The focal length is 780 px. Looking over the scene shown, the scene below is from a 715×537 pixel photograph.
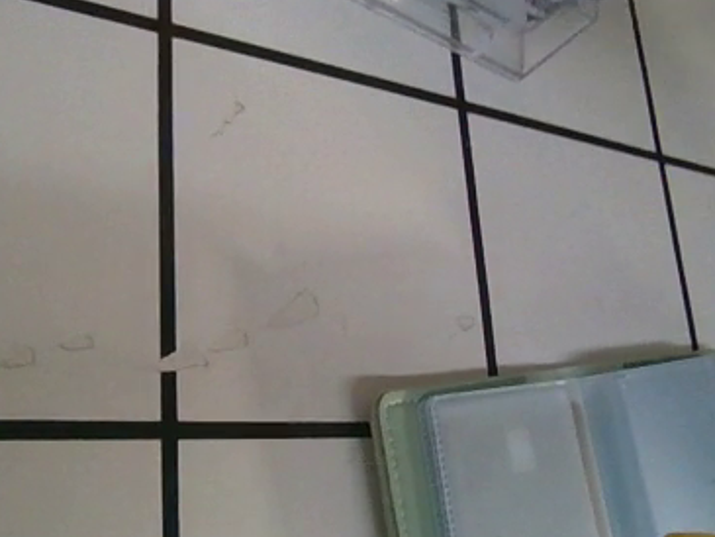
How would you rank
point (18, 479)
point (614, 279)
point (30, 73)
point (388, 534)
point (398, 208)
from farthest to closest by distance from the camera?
point (614, 279)
point (398, 208)
point (388, 534)
point (30, 73)
point (18, 479)

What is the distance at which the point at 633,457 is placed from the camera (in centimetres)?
23.6

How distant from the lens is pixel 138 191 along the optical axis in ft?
0.576

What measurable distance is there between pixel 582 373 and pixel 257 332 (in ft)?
0.344

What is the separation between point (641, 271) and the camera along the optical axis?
28.1 cm

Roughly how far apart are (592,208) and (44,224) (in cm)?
18.6

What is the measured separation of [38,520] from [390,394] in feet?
0.298

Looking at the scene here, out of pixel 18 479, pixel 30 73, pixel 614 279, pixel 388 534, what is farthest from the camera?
pixel 614 279

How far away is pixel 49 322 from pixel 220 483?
0.169 feet

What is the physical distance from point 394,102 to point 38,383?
0.435ft

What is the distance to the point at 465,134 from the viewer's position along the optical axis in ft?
0.810

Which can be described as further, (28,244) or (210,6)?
(210,6)

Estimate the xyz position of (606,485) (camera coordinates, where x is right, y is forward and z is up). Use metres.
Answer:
(0.069, 0.226, -0.061)

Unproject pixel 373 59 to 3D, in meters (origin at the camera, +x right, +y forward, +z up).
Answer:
(0.004, 0.232, 0.061)

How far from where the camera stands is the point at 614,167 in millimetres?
288

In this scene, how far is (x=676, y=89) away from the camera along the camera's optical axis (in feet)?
1.074

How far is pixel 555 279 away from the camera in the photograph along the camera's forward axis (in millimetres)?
254

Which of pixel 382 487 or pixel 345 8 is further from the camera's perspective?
pixel 345 8

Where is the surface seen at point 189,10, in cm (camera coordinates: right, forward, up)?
(-4.4, 19.7, 6.7)

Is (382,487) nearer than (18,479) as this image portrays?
No

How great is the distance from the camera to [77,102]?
0.172 meters

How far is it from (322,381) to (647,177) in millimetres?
167

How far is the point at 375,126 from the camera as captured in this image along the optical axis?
22.5 cm
